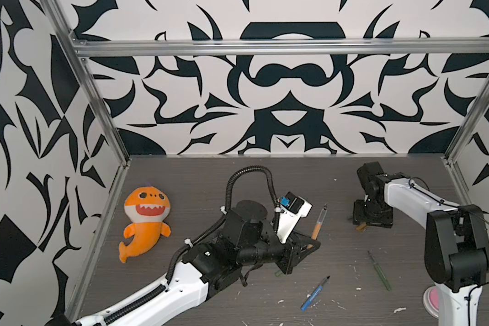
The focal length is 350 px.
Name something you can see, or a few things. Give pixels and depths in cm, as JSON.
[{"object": "blue pen", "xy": [315, 293], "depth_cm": 91.2}, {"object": "orange shark plush toy", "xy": [147, 208], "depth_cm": 98.8}]
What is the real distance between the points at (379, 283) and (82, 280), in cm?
83.6
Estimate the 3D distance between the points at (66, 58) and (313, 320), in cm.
98.0
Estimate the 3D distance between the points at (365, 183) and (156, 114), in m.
0.72
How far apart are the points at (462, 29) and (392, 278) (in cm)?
71.2
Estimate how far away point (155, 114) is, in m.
1.16
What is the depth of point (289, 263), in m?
0.65
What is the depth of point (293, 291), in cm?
91.9
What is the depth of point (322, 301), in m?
0.90
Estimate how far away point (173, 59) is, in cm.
100.9
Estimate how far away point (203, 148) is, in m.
1.27
